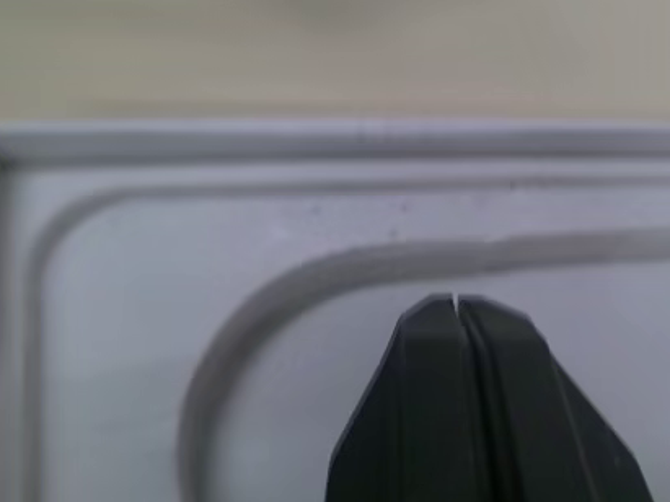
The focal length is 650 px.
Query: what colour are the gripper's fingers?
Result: the fingers are black.
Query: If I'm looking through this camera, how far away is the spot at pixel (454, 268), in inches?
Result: 4.4
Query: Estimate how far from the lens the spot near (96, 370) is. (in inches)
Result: 3.6
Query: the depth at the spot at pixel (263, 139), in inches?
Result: 4.4
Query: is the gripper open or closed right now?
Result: closed, or very nearly
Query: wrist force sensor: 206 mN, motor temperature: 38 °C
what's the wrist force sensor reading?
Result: 206 mN
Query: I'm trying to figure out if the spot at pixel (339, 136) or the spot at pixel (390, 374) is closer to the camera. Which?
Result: spot at pixel (390, 374)
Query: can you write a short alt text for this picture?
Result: a blurry close-up of gripper fingers above a pale grey surface with curved grooves and a raised edge.
